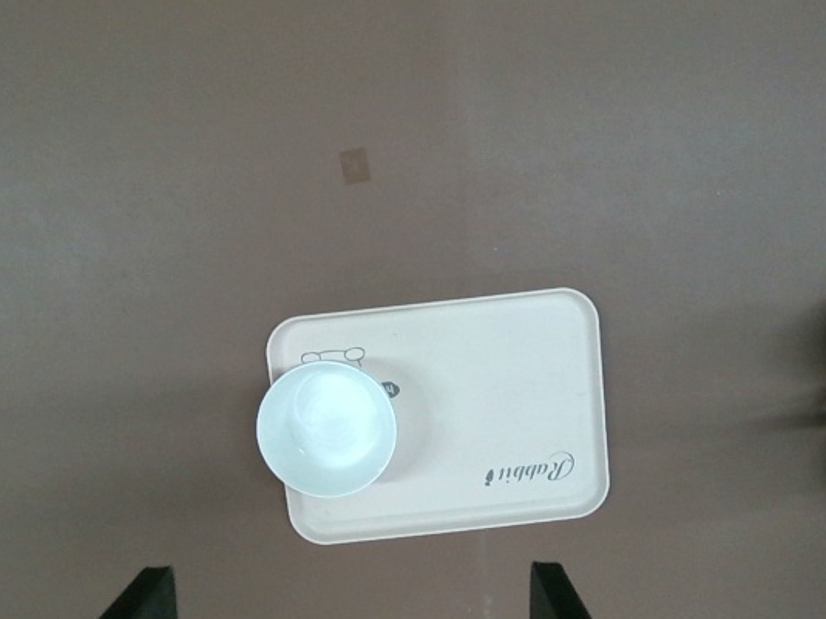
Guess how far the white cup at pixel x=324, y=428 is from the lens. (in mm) 553 mm
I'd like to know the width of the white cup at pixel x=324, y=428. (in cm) 12.0 cm
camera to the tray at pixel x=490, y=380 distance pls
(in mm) 561 mm
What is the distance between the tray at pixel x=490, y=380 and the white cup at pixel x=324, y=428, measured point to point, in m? 0.160 m
